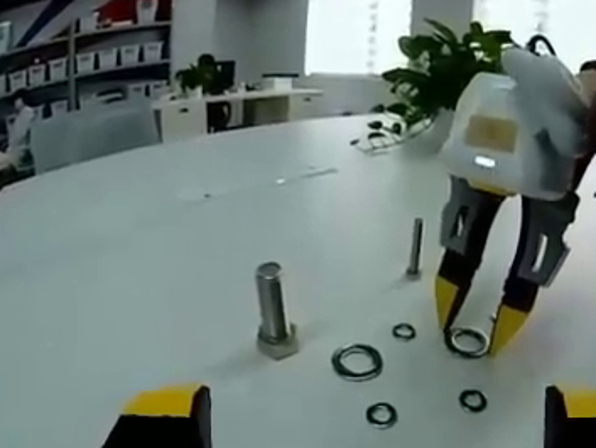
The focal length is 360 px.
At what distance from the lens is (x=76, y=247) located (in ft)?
1.38

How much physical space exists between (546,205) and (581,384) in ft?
0.47

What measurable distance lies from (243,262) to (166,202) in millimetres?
257

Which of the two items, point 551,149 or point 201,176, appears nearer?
point 551,149

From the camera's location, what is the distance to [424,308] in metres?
0.29

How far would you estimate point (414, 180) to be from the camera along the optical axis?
0.63 metres

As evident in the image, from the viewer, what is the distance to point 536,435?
155 mm

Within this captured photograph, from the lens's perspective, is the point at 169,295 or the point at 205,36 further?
the point at 205,36

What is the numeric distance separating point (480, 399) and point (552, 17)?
278.7 centimetres

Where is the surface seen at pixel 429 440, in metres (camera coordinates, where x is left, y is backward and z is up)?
(-0.071, -0.171, -0.127)

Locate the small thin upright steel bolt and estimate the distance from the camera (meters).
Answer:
(416,247), 0.319 meters

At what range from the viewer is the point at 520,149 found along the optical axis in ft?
0.44

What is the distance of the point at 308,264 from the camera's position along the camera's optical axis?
1.205ft

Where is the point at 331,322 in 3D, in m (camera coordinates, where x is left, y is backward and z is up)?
(-0.026, -0.281, -0.079)

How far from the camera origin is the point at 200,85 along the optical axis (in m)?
3.24

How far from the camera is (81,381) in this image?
0.715 feet

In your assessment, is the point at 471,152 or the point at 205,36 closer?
the point at 471,152

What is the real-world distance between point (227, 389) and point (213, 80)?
3607mm
